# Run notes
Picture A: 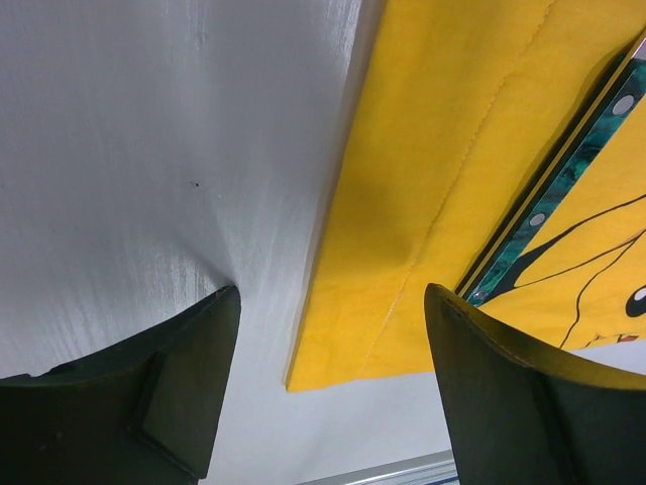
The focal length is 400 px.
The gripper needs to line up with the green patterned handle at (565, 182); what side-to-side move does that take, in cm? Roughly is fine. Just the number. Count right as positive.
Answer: 8
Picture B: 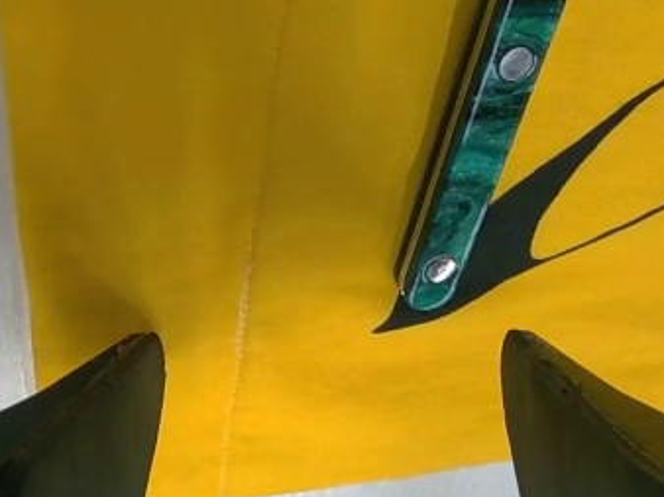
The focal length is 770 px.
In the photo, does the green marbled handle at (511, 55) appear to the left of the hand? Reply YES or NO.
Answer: NO
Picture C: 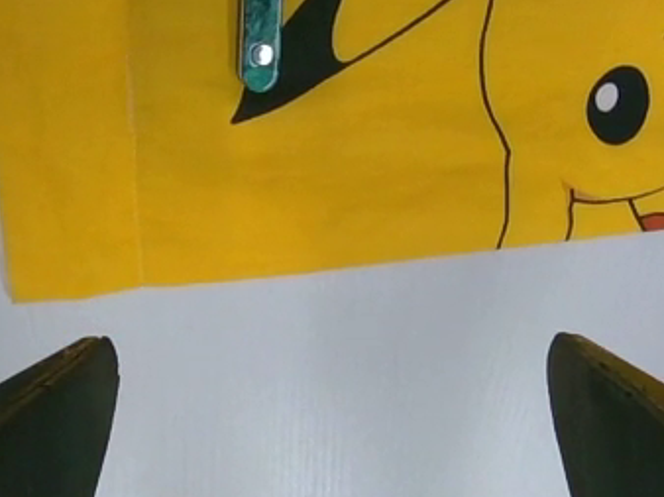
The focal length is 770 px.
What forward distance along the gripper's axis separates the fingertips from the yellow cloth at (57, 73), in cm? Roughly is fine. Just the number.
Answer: 10
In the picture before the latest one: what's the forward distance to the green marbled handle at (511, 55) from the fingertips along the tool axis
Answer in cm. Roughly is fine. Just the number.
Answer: 3
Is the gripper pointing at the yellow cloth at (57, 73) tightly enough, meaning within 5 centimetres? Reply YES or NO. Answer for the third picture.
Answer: NO
